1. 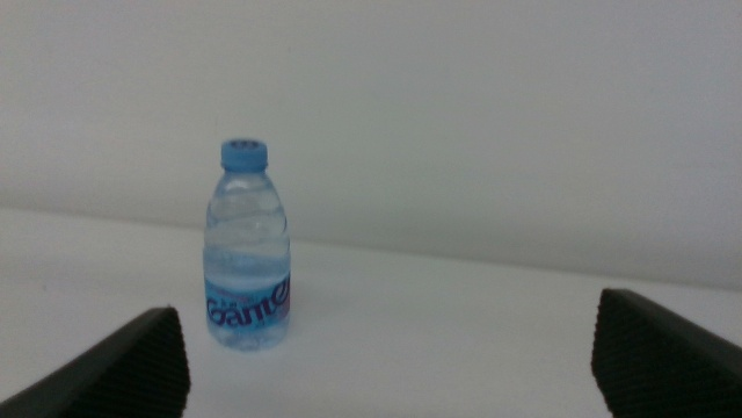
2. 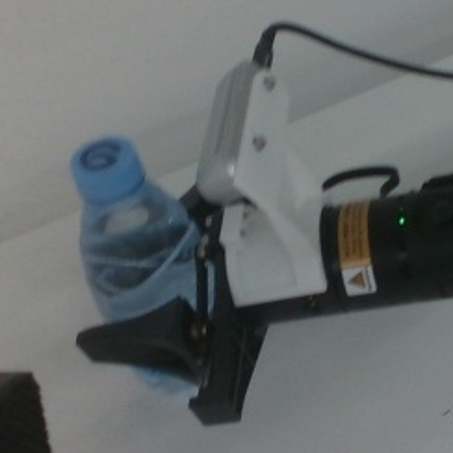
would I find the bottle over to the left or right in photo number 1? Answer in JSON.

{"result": "left"}

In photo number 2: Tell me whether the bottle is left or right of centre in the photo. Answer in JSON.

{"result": "left"}

